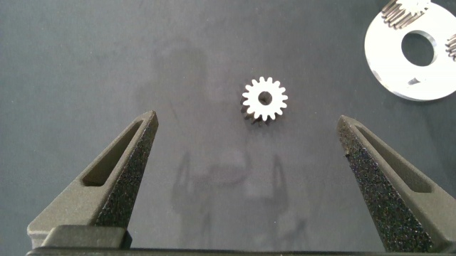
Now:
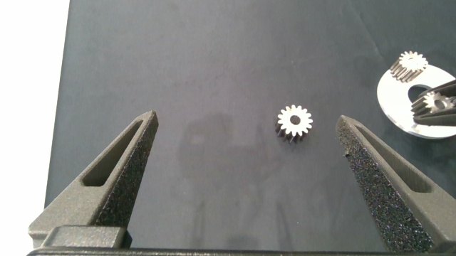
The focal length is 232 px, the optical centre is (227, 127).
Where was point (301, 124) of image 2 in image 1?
[272, 103]
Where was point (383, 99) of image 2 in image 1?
[371, 54]
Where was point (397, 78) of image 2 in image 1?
[390, 24]
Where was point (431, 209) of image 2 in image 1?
on the gripper
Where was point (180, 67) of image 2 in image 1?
[101, 29]
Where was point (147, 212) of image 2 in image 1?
hidden
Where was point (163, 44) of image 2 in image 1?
out of view
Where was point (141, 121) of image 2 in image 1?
on the gripper
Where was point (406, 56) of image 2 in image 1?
out of view
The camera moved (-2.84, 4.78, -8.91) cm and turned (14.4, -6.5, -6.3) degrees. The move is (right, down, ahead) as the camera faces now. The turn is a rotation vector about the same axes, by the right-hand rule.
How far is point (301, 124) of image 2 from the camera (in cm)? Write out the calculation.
Same point in image 1: (272, 103)
Lens distortion: small
Without the rotation = (272, 103) rotated by (-14.4, 6.5, 6.3) degrees = (300, 169)
Shift in y = 169 − 124 = 45 px
Pixels from centre = 169 − 127 = 42 px
Depth = (focal length × move down − pixels from centre × move ahead) ÷ shift = (232 × 4.78 − 42 × (-8.91)) ÷ 45 = (1108.96 − (-374.22)) ÷ 45 = 1483.18 ÷ 45 = 33.0 cm
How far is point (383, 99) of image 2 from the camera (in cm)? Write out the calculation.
Same point in image 1: (371, 54)
Lens distortion: small
Without the rotation = (371, 54) rotated by (-14.4, 6.5, 6.3) degrees = (408, 129)
Shift in y = 129 − 99 = 30 px
Pixels from centre = 129 − 127 = 2 px
Depth = (focal length × move down − pixels from centre × move ahead) ÷ shift = (232 × 4.78 − 2 × (-8.91)) ÷ 30 = (1108.96 − (-17.82)) ÷ 30 = 1126.78 ÷ 30 = 37.6 cm
